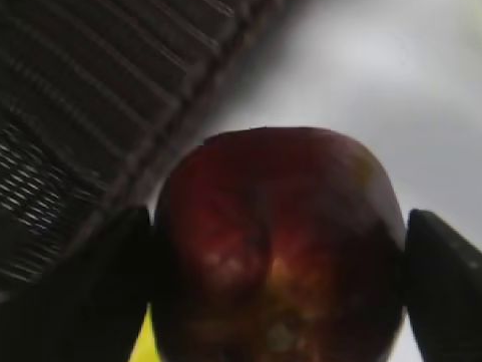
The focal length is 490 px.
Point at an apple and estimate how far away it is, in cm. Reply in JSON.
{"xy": [281, 225], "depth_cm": 9.7}
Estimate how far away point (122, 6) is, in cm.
31.2
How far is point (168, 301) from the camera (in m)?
0.102
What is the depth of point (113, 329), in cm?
9.4
